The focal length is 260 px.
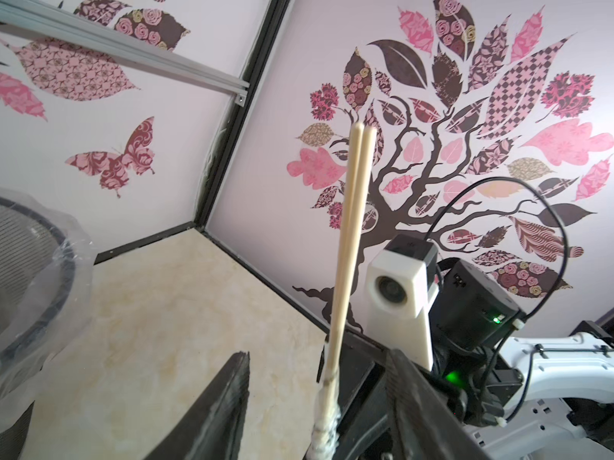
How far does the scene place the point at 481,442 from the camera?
1.296 ft

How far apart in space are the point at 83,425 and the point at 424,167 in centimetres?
77.9

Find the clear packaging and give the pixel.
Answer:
[325, 418]

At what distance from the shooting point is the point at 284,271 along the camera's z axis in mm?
865

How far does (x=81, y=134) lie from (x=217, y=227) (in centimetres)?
47.8

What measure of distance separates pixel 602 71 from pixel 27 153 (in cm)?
104.2

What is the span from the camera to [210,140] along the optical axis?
2.468 feet

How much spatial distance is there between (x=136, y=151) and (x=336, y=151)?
1.576 feet

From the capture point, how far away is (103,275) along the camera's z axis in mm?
560

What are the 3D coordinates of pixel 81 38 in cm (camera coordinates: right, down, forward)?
(-31.6, -25.2, 36.1)

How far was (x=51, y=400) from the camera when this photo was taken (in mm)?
383

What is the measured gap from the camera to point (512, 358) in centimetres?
28.7

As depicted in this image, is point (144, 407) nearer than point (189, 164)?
Yes

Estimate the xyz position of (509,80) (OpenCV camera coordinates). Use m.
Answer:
(0.442, -0.305, 0.536)

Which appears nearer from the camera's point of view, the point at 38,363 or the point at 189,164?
the point at 38,363

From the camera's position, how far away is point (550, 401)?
36.3cm

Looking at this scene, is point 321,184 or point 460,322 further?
point 321,184

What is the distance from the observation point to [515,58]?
1.714 feet
